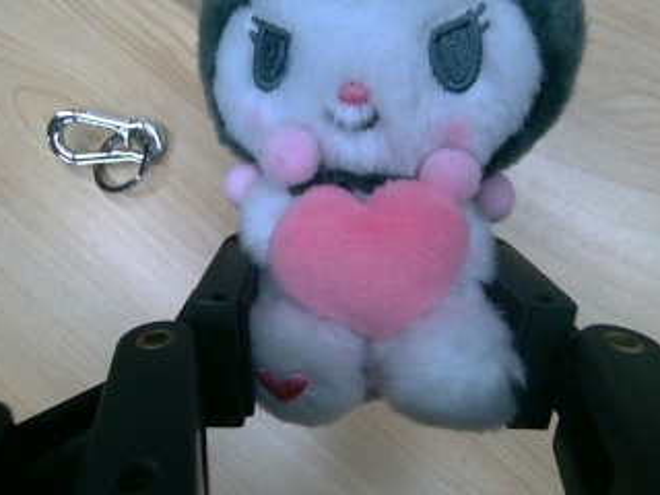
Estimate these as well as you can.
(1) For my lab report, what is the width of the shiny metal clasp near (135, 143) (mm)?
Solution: I'd estimate 31 millimetres.
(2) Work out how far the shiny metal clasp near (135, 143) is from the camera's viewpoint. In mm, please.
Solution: Its depth is about 197 millimetres.
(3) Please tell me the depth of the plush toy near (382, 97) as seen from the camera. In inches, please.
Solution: The depth is 2.9 inches.
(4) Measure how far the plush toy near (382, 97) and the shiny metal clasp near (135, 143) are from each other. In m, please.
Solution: Somewhere around 0.155 metres.
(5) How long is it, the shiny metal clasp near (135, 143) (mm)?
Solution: Probably 45 millimetres.
